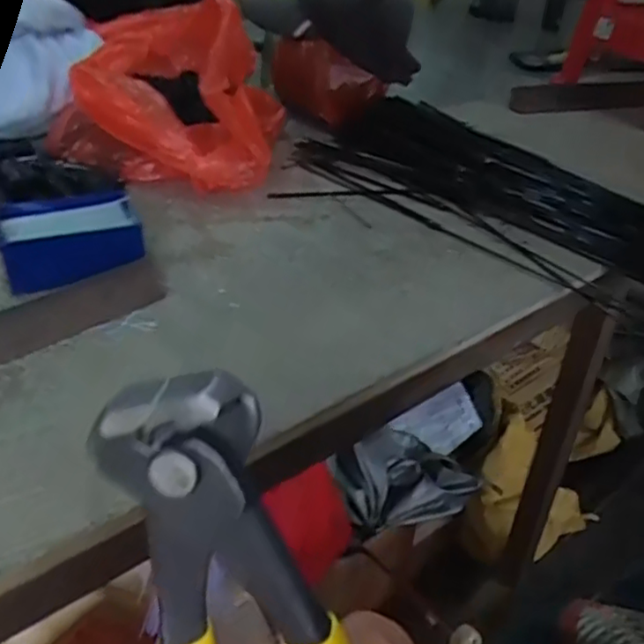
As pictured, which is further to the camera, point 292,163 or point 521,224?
point 292,163

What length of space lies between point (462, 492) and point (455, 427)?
0.136 meters

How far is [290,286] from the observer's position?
55.0cm

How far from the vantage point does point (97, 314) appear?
49.8 centimetres

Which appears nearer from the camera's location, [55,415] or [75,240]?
[55,415]

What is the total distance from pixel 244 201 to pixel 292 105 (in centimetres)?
39.2

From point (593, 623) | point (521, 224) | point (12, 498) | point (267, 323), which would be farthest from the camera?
point (521, 224)

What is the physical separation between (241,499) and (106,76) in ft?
2.316

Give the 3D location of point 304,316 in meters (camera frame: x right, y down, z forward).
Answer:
(-0.014, -0.004, 0.514)

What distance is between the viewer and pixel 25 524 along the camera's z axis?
333 mm

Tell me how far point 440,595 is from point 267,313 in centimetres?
85.9

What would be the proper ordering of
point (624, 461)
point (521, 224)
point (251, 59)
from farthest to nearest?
point (624, 461)
point (251, 59)
point (521, 224)

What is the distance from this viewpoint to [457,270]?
606 mm

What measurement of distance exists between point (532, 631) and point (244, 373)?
2.541 feet

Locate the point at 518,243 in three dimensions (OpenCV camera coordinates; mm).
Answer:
(204, -81, 656)

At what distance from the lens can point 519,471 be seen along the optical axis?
1.128m

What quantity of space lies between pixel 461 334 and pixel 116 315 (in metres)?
0.278

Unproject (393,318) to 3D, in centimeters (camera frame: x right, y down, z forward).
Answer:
(5.8, -0.3, 51.4)

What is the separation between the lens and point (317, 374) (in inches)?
18.21

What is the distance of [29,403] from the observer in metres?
0.414

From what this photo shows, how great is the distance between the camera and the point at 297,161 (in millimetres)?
863

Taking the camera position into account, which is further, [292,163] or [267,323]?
[292,163]

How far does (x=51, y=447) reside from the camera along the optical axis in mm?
380
